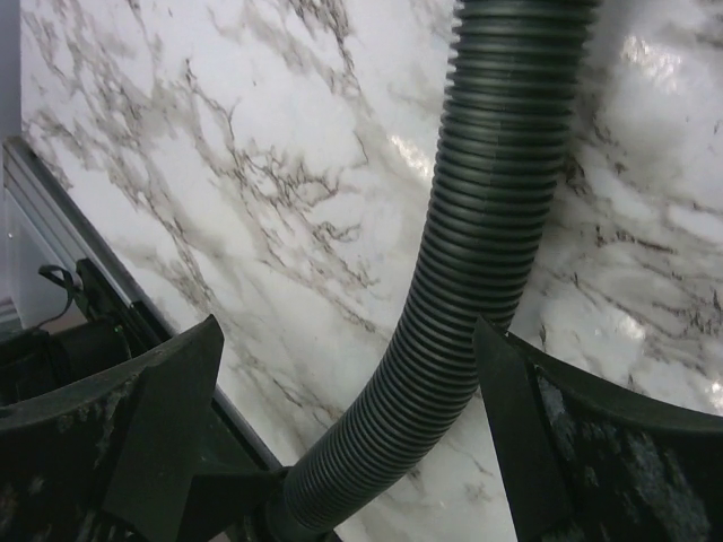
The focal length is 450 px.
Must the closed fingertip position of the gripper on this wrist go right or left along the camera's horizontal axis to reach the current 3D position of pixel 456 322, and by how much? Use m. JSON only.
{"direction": "right", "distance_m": 0.041}

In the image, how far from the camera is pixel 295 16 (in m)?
0.23

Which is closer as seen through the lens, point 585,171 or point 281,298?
point 585,171

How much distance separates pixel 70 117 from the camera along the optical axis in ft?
1.35

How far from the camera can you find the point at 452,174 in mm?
153

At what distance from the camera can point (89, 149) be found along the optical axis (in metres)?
0.41

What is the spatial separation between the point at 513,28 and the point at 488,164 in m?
0.04

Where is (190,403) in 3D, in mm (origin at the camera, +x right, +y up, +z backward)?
(-48, -36, -122)

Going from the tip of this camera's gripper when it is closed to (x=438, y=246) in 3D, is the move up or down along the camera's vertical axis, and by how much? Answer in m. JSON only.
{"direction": "up", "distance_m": 0.029}

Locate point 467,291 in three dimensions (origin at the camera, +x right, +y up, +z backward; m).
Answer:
(0.037, -0.007, -0.160)

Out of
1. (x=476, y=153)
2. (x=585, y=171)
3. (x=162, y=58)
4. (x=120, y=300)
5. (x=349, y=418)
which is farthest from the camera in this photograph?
(x=120, y=300)

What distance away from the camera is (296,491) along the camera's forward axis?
258mm

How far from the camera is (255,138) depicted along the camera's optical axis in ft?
0.90

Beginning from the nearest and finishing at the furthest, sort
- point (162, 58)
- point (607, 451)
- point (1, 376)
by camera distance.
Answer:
point (607, 451) < point (162, 58) < point (1, 376)

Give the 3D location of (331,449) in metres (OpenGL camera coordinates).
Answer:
(-0.017, -0.092, -0.231)

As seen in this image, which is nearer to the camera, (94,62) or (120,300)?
(94,62)

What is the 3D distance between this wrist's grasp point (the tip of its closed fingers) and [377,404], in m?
0.07

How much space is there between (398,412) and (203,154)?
226 mm

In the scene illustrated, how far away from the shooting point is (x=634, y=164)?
164mm

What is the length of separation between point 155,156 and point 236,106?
108 mm

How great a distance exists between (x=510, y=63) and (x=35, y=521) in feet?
0.51

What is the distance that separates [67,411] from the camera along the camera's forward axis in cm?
7.5

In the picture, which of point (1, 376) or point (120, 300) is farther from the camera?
point (120, 300)

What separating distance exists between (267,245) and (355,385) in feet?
0.35

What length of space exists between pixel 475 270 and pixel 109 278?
1.361 ft

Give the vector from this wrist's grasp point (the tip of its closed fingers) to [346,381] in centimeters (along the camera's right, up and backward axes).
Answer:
(-0.6, -5.0, -13.7)

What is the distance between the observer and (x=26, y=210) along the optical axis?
53.1 centimetres
